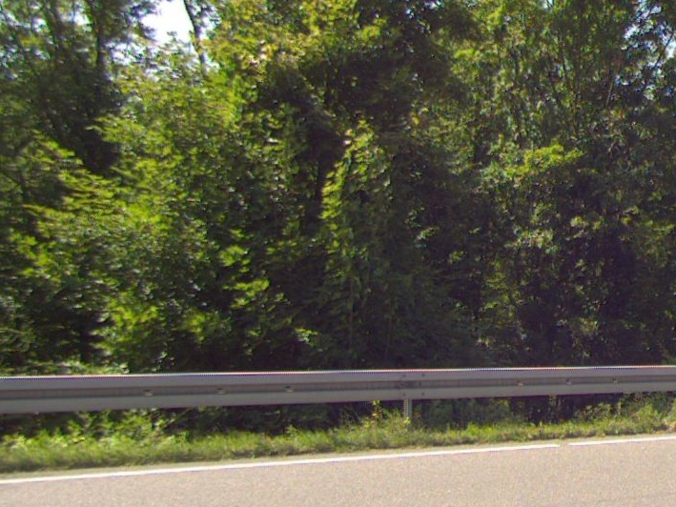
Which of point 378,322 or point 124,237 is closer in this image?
point 378,322

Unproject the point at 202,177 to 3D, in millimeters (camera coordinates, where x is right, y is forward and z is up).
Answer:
(-1870, 14579, 1033)

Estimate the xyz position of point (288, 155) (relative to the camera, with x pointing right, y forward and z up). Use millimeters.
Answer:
(-682, 14867, 1403)

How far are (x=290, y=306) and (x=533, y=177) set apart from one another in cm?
1270

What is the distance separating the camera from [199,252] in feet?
46.6

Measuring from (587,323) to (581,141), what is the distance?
6044mm

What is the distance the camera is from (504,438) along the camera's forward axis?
10.0 meters

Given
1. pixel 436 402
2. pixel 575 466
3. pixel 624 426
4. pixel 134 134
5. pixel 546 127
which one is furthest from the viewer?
pixel 546 127

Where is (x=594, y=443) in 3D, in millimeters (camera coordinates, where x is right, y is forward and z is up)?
(2626, 9447, -1910)

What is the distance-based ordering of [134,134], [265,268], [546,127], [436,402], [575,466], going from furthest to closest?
[546,127], [134,134], [265,268], [436,402], [575,466]

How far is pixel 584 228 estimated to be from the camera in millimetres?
24791

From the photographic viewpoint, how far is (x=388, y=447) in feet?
30.9

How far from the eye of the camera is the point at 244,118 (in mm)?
15399

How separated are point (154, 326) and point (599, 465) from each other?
300 inches

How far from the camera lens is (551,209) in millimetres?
25152

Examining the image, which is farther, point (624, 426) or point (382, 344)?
point (382, 344)

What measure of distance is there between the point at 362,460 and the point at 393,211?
7416 millimetres

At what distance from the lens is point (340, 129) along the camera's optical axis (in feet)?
48.7

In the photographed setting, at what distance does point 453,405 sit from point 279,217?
3623 millimetres

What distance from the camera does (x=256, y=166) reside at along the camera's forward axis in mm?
14972

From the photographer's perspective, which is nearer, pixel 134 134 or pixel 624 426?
pixel 624 426

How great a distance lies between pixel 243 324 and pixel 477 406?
3401 millimetres

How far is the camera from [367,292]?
1470 centimetres
